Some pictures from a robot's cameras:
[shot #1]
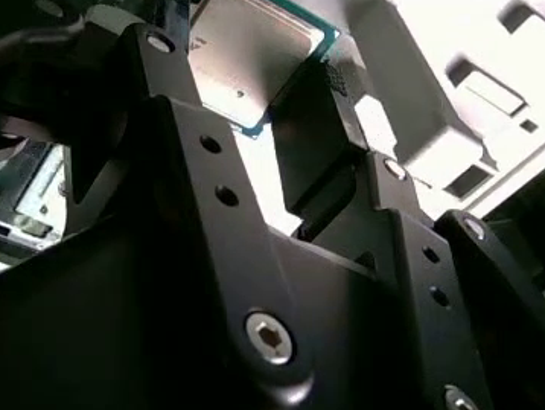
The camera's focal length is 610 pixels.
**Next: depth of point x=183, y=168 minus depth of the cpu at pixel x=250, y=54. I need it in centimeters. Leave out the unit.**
-6.8

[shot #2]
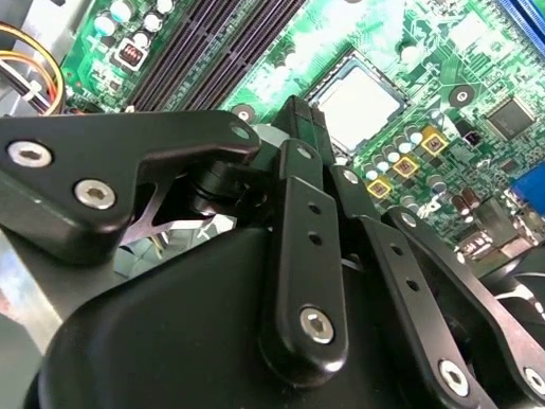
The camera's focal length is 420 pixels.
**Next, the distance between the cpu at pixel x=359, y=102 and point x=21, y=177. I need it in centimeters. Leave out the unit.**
15.9

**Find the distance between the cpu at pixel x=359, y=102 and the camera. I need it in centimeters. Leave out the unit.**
19.7

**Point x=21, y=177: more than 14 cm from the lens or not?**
no

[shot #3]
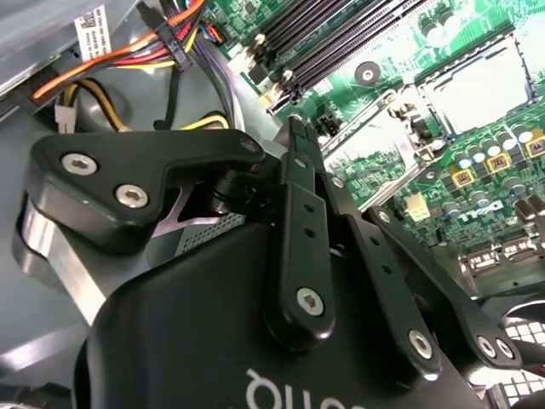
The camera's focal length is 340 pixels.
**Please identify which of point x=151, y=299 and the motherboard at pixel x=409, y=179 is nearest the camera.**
point x=151, y=299

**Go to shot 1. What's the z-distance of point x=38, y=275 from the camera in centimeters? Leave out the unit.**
6.7

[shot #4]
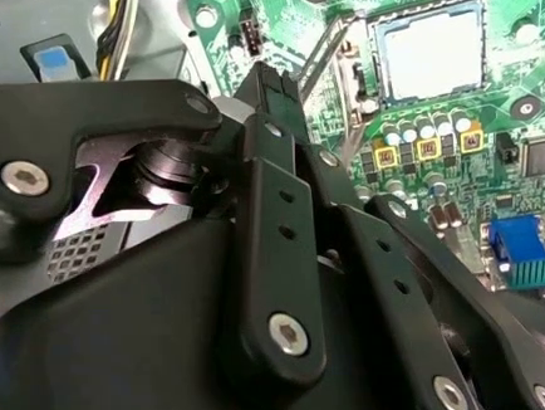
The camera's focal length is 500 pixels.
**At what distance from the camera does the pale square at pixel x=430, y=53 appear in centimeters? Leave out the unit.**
19.8

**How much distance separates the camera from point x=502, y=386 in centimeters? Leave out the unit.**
9.8

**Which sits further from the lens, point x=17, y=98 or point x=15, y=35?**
point x=15, y=35

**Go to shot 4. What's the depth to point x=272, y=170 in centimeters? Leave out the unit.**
10.4

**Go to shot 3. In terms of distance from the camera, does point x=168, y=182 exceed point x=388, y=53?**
no

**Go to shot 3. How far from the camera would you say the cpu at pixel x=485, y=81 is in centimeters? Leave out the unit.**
15.3

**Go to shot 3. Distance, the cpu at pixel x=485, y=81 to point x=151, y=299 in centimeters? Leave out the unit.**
16.8

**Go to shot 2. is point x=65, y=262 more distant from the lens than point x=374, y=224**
no

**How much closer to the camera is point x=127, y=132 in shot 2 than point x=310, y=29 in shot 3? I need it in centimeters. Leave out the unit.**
5.2

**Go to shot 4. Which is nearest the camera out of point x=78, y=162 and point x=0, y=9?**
point x=78, y=162

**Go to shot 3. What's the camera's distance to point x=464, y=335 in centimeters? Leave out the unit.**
9.1

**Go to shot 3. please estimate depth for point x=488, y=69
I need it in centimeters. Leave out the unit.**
14.9

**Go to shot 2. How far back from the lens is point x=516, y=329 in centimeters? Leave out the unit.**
10.6

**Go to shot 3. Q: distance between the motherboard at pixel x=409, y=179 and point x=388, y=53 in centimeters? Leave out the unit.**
6.8

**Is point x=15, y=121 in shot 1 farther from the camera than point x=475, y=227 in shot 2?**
no

